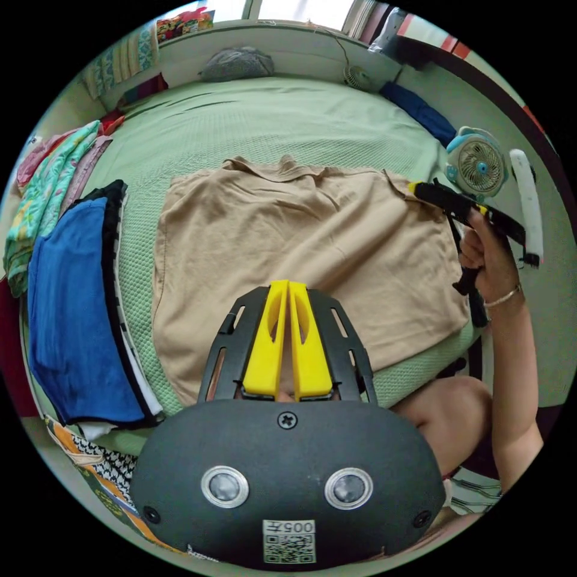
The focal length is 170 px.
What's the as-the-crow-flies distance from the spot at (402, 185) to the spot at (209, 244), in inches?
15.4 inches
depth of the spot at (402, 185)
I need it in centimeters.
27.0 centimeters
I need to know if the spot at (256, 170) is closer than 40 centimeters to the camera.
yes
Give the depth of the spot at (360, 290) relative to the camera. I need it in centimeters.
22.3 centimeters
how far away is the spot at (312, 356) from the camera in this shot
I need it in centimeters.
7.5 centimeters
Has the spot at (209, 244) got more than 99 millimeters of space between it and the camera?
yes
